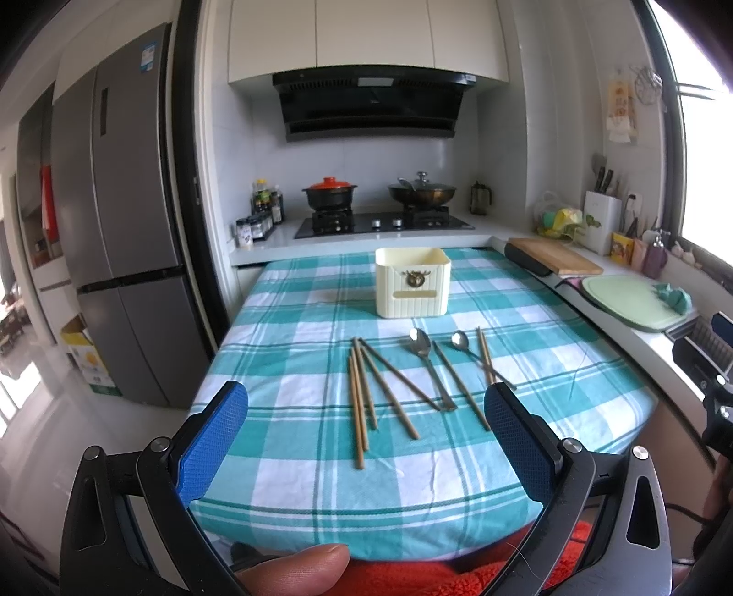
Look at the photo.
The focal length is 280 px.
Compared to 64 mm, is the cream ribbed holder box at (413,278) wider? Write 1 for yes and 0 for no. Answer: 1
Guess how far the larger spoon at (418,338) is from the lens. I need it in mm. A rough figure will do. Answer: Close to 526 mm.
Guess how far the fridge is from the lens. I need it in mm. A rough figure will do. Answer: The fridge sits about 1027 mm away.
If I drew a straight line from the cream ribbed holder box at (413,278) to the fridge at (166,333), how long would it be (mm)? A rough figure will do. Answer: That's roughly 1091 mm.
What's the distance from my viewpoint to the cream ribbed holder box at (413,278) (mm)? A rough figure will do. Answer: I'd estimate 582 mm.
